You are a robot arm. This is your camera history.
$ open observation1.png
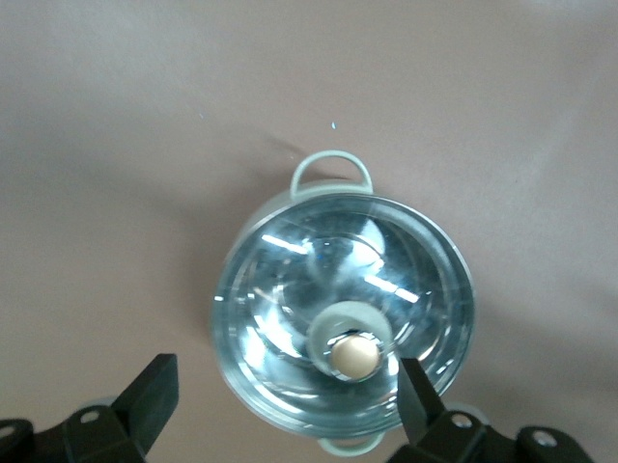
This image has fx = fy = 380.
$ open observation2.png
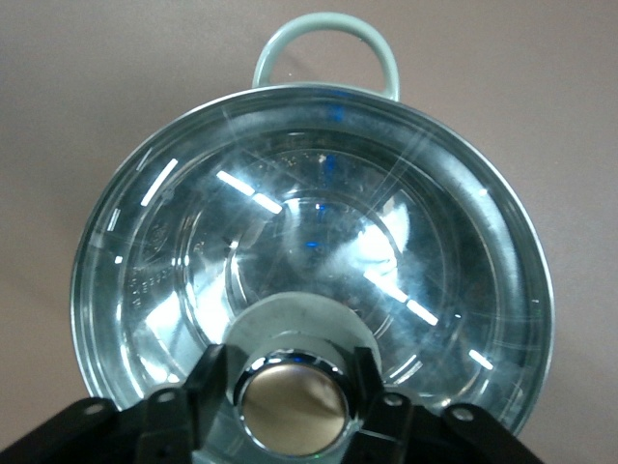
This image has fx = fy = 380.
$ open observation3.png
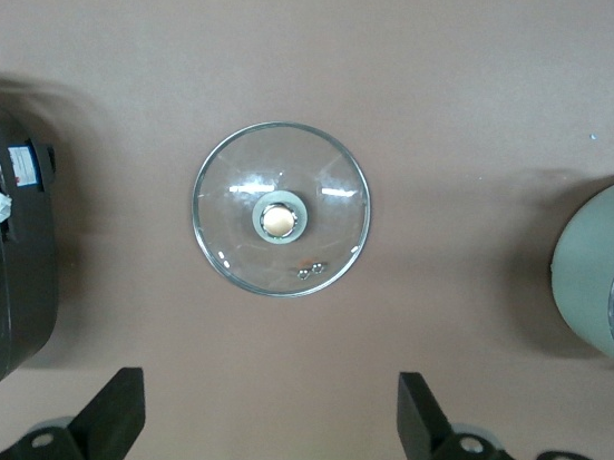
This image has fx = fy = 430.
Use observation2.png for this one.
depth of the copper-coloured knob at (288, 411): 5.3 inches
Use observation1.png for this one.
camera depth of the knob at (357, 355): 11.0 inches
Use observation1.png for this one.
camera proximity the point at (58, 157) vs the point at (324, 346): the point at (324, 346)
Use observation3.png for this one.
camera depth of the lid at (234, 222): 23.2 inches
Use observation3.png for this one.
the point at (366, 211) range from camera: 23.1 inches
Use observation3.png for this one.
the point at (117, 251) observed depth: 23.7 inches
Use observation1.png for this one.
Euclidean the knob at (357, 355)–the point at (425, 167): 10.2 inches
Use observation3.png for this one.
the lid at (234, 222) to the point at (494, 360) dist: 16.7 inches
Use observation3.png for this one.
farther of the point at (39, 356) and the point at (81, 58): the point at (39, 356)
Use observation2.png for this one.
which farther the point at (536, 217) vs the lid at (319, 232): the point at (536, 217)
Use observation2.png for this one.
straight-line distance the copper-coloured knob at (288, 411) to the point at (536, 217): 10.3 inches
